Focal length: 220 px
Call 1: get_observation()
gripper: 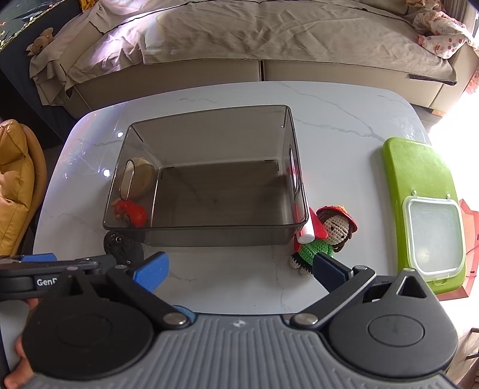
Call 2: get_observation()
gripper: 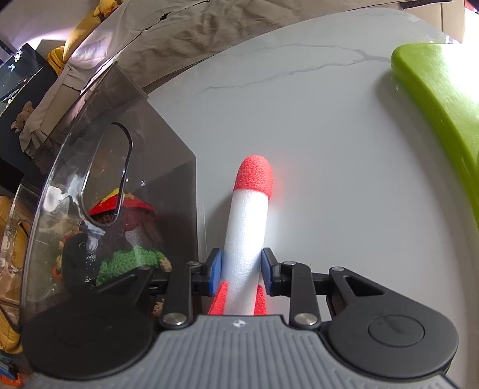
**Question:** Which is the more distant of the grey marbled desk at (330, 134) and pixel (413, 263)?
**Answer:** The grey marbled desk at (330, 134)

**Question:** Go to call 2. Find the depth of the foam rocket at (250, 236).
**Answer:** 5.2 inches

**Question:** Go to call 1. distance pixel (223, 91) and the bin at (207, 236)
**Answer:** 16.9 inches

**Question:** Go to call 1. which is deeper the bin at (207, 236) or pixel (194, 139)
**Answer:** Pixel (194, 139)

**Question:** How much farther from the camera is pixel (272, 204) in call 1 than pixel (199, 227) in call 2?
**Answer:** 8.4 inches

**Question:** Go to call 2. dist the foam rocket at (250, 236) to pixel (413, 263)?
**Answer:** 4.6 inches

